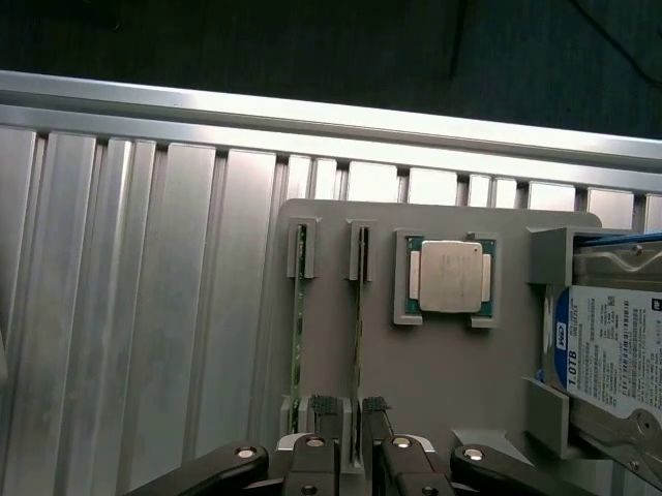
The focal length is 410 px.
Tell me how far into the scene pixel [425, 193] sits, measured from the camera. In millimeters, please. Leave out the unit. 267
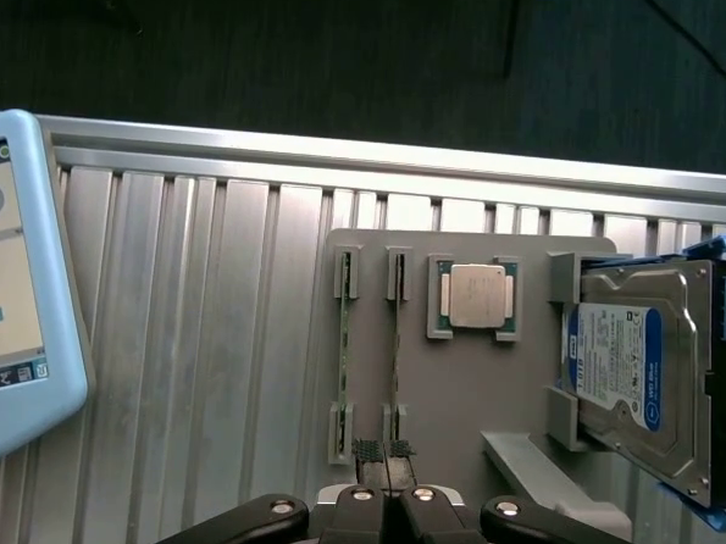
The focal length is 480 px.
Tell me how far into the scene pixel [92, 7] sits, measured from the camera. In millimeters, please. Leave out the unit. 1234
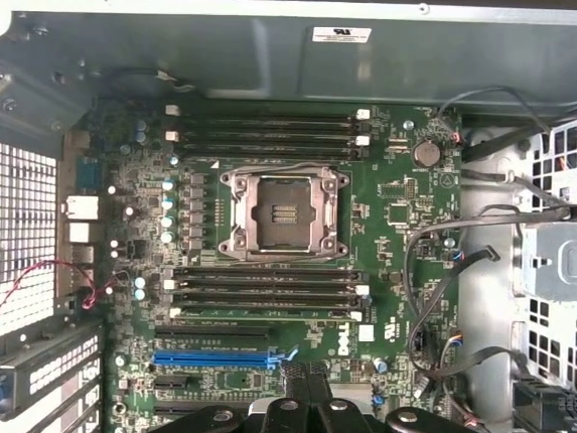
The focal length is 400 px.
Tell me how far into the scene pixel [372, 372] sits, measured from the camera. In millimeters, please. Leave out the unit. 318
